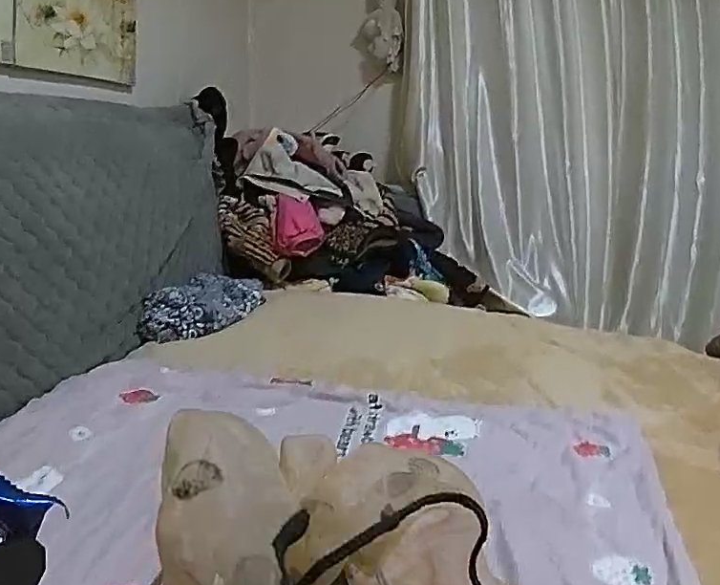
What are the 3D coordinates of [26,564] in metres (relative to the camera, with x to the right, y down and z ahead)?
(-0.095, 0.074, 0.134)

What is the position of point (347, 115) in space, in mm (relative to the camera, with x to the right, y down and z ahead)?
(-37, -856, 2736)

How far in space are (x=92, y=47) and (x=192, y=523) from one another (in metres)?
1.784

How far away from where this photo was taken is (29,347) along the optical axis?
966 mm

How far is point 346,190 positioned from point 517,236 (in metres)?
0.861

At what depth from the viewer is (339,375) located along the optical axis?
3.687ft

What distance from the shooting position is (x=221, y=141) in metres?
2.178

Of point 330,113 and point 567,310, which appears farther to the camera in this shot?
point 330,113

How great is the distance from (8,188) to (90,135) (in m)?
0.365

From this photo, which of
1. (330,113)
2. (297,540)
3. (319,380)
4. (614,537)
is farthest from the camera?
(330,113)

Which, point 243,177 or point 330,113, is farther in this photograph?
point 330,113

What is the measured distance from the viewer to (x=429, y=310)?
1.663 meters

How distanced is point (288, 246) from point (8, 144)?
0.982 metres

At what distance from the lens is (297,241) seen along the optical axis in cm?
182.8

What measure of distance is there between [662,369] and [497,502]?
0.869 m

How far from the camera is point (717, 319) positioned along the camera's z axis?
257.4 cm

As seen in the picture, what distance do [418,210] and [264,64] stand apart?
104.6 centimetres

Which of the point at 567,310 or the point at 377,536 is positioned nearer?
the point at 377,536

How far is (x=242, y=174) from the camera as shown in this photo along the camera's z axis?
209.1cm

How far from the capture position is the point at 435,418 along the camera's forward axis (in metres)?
0.924

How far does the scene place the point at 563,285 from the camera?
2573 mm

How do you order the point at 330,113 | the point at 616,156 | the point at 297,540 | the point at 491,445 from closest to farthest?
the point at 297,540, the point at 491,445, the point at 616,156, the point at 330,113

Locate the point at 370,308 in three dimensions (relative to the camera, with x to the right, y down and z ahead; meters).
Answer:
(0.028, 0.044, 1.647)
